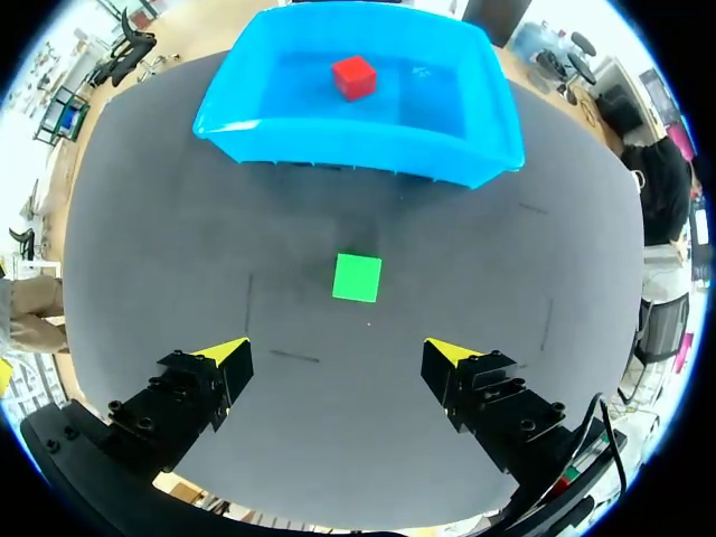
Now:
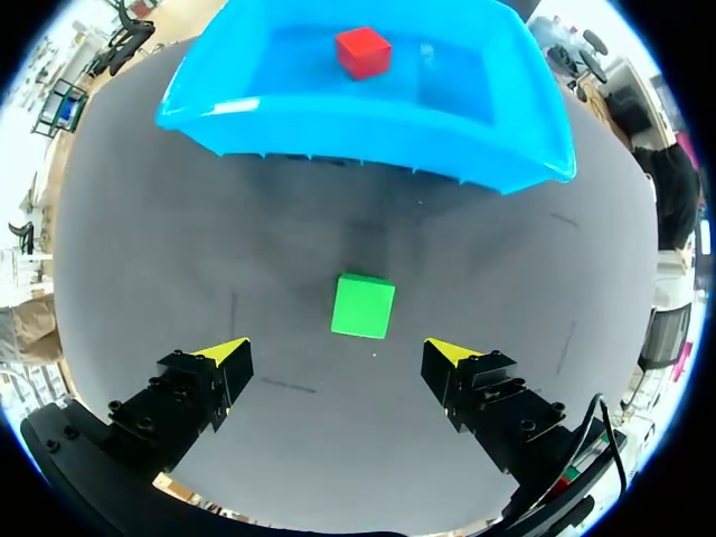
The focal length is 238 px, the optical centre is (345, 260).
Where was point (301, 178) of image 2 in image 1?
[306, 181]
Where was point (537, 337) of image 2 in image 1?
[517, 313]
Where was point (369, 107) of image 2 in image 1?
[357, 125]
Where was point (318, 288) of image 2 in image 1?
[320, 269]
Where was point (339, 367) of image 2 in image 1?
[339, 339]
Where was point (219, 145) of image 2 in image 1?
[240, 154]
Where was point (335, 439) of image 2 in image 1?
[337, 412]
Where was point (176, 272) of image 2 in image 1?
[195, 262]
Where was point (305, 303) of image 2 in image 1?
[310, 282]
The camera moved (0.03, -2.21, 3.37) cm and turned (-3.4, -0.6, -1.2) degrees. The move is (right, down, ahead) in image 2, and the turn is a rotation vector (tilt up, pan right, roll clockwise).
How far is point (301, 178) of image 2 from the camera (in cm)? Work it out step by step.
In image 1: (306, 181)
Lens distortion: small
Without the rotation = (306, 181) rotated by (3.4, 0.6, 1.2) degrees = (310, 164)
Parallax in y = 164 − 178 = -14 px
Pixels from centre = 164 − 260 = -96 px
Depth = (focal length × move down − pixels from centre × move ahead) ÷ parallax = (238 × (-2.21) − (-96) × 3.37) ÷ (-14) = (-525.98 − (-323.52)) ÷ (-14) = -202.46 ÷ (-14) = 14.5 cm
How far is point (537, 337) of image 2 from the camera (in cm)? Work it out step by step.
In image 1: (517, 313)
Lens distortion: too large to triangulate
Depth ≈ 14.3 cm
